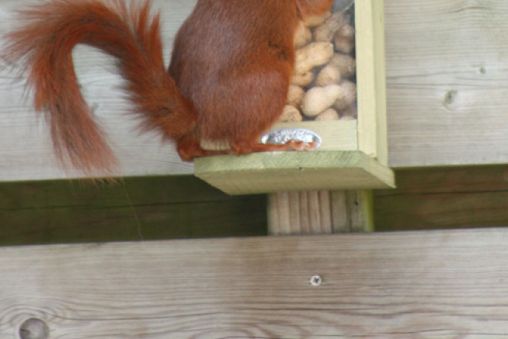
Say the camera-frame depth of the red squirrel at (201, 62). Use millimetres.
Around 1044 millimetres.
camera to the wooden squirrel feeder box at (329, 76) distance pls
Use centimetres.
Depth: 106.9 centimetres.
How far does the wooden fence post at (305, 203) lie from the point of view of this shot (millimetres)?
The depth is 1239 millimetres.
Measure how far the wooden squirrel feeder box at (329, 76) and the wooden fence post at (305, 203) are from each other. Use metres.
0.220 metres or so.
